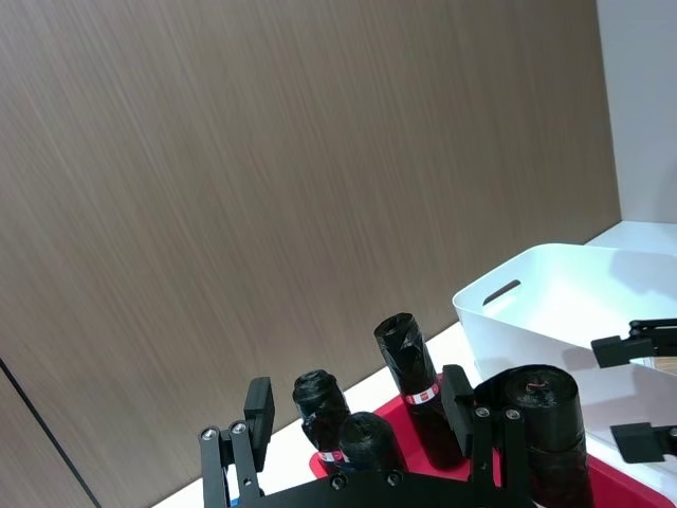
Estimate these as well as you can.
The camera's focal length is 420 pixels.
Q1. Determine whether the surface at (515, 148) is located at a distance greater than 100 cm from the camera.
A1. No.

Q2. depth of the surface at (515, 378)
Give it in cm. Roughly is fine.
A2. 28 cm.

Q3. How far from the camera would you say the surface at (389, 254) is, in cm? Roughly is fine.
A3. 61 cm.

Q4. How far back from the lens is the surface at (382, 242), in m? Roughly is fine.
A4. 0.61 m.

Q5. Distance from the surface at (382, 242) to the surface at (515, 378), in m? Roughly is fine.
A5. 0.34 m.

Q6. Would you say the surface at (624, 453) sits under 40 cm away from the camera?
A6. Yes.

